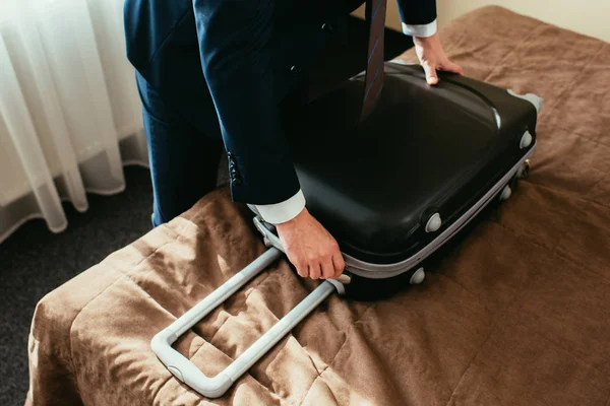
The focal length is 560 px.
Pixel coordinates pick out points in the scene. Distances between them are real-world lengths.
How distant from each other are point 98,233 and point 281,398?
117 centimetres

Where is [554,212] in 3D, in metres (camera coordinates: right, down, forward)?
(0.51, 0.02, 1.15)

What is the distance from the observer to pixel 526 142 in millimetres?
1109

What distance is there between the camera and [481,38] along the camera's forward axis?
5.53 ft

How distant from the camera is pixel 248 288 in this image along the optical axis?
1003mm

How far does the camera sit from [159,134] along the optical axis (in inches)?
43.3

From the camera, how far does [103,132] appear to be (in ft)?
5.88

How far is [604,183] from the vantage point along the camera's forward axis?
48.1 inches

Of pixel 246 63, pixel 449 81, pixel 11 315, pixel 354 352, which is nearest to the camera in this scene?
pixel 246 63

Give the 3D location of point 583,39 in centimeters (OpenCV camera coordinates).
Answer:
(83, -49, 167)

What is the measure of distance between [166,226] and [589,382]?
78 cm

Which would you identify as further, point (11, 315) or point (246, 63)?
point (11, 315)

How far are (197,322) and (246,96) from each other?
40cm

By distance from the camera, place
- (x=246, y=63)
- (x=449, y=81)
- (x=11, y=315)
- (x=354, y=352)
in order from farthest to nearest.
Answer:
(x=11, y=315) → (x=449, y=81) → (x=354, y=352) → (x=246, y=63)

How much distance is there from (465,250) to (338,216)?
30cm

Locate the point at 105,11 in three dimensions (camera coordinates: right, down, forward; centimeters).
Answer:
(-60, -58, 168)

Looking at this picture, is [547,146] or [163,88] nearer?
[163,88]

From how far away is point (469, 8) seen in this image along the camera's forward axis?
8.13 feet

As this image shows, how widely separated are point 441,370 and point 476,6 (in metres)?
2.02

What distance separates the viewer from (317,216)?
95 cm

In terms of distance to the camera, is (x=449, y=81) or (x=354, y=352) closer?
(x=354, y=352)

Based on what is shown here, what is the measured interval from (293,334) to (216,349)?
5.2 inches

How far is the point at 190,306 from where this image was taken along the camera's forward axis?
0.97m
